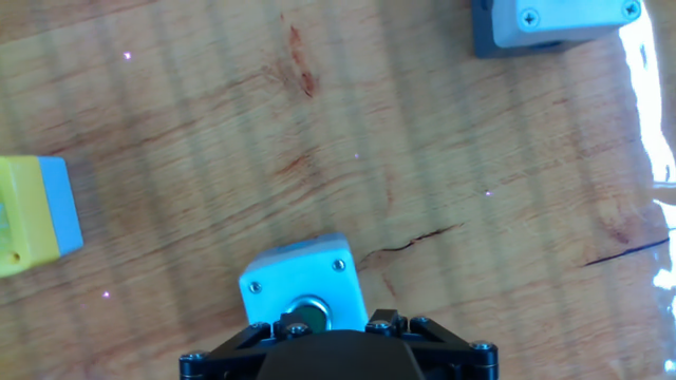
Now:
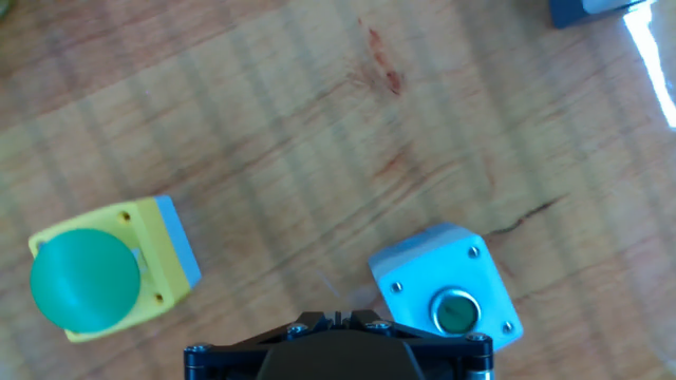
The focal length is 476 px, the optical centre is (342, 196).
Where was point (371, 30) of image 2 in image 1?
[292, 27]
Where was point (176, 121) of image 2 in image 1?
[82, 85]
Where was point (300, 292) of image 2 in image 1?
[181, 278]
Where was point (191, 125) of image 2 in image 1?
[96, 91]
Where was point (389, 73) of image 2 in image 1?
[304, 73]
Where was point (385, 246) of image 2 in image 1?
[274, 245]
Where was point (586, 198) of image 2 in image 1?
[481, 232]
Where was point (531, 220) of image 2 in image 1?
[423, 243]
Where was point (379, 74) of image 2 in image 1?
[294, 73]
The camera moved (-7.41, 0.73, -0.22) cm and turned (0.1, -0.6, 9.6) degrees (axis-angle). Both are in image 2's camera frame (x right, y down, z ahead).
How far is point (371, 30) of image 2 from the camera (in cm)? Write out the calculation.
Match in image 1: (292, 27)
Lens distortion: small
Without the rotation = (292, 27) rotated by (-0.1, 0.6, -9.6) degrees = (270, 38)
Shift in x = 270 - 371 = -101 px
Pixels from centre = 270 - 342 = -72 px
Depth = (focal length * move right - pixels from centre * move ahead) / shift = (476 * (-7.41) - (-72) * (-0.22)) / (-101) = (-3527.16 - 15.84) / (-101) = -3543 / (-101) = 35.1 cm
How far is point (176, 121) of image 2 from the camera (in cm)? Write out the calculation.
Match in image 1: (82, 85)
Lens distortion: small
Without the rotation = (82, 85) rotated by (-0.1, 0.6, -9.6) degrees = (74, 131)
Shift in x = 74 - 176 = -102 px
Pixels from centre = 74 - 342 = -268 px
Depth = (focal length * move right - pixels from centre * move ahead) / shift = (476 * (-7.41) - (-268) * (-0.22)) / (-102) = (-3527.16 - 58.96) / (-102) = -3586.12 / (-102) = 35.2 cm
